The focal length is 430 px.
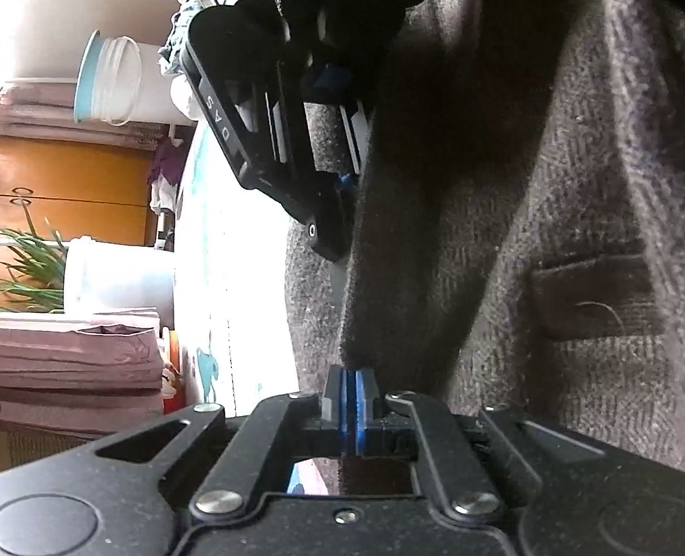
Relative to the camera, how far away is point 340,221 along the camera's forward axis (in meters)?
0.193

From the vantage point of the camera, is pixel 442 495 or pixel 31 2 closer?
pixel 442 495

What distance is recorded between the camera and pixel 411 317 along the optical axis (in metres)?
0.172

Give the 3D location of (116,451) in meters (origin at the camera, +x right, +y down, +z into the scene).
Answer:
(-0.046, 0.035, 0.073)

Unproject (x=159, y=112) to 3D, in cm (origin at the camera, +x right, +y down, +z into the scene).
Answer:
(-66.3, -59.4, 137.5)

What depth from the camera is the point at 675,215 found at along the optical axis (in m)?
0.062

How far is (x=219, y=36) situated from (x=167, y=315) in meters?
1.264

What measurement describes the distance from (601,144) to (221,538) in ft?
0.409

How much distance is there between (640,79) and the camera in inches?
2.35

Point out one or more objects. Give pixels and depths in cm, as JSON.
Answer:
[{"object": "grey coat", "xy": [608, 192], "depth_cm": 9.9}]

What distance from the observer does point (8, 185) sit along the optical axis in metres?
1.504

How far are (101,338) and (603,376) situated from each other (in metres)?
0.777

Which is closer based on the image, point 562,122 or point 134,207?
point 562,122

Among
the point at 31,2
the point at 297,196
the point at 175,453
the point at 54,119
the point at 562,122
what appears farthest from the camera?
the point at 54,119

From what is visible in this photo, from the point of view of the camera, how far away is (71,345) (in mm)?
671

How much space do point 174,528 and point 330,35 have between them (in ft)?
0.561

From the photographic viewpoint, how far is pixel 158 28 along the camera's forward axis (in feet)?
4.654

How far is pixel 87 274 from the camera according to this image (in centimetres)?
116.6
